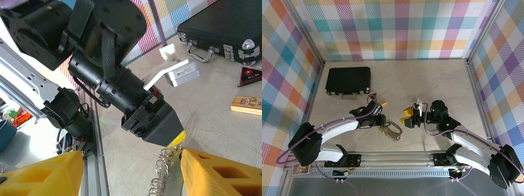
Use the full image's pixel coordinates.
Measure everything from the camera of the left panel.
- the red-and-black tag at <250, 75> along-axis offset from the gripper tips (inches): 10.1
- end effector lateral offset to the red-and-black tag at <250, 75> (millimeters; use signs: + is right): 254
